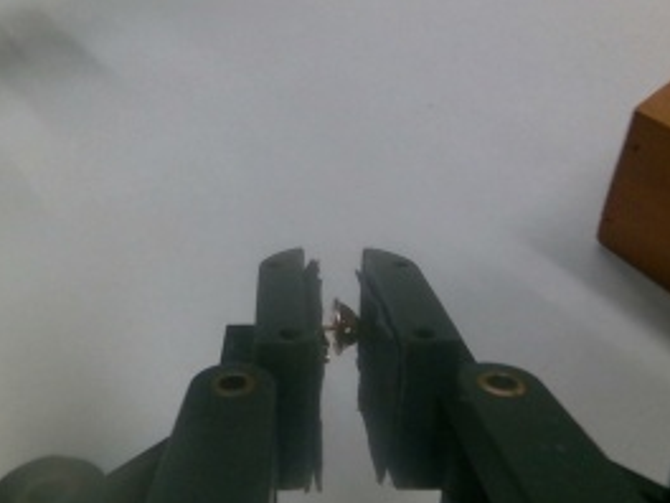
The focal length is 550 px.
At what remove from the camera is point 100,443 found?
16.4cm

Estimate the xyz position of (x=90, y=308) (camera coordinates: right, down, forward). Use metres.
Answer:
(-0.090, 0.021, 0.195)

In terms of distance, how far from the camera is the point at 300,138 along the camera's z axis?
22.3 cm

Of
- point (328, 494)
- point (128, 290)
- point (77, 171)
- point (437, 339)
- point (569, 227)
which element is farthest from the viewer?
point (77, 171)

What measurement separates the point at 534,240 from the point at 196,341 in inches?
4.36

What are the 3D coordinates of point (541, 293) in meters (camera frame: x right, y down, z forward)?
(0.059, 0.012, 0.164)

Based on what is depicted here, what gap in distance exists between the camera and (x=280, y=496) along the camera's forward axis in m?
0.145

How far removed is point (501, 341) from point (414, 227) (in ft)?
0.157

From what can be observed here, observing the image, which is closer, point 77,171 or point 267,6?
point 77,171

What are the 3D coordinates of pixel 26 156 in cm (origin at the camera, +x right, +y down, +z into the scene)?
(-15.1, -4.7, 25.8)

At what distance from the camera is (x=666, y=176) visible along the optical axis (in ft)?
0.439

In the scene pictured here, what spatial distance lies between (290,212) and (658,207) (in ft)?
0.368

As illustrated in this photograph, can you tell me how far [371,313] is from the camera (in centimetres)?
9.4

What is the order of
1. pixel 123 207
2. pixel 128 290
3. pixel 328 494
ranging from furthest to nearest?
pixel 123 207 > pixel 128 290 > pixel 328 494

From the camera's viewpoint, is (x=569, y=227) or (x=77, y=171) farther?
(x=77, y=171)

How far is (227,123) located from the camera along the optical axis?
0.238 meters

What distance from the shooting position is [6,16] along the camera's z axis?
35.3 cm

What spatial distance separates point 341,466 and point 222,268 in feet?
0.265

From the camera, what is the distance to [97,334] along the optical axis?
18.8 cm

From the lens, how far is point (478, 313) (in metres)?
0.164

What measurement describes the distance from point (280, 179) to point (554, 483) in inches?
6.71

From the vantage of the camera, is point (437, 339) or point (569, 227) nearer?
point (437, 339)

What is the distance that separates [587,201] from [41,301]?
7.67 inches
